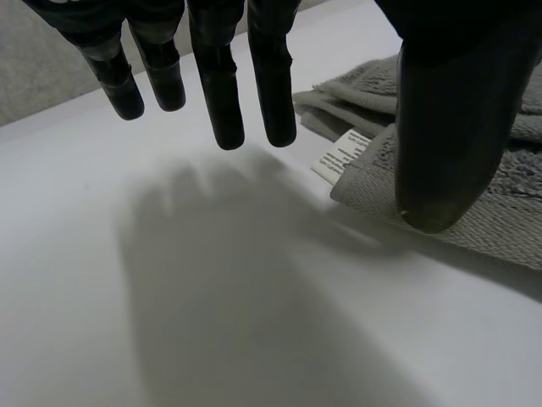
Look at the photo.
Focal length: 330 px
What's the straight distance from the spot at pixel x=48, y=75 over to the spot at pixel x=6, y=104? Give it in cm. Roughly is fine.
about 7 centimeters
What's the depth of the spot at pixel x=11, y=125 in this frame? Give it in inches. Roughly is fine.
about 19 inches
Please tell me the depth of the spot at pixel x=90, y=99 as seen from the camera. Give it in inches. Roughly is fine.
about 19 inches
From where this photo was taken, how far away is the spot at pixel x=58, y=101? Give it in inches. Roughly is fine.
about 20 inches
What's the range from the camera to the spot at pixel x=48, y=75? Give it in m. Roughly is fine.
about 0.50 meters
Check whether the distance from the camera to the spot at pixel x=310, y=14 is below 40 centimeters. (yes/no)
no
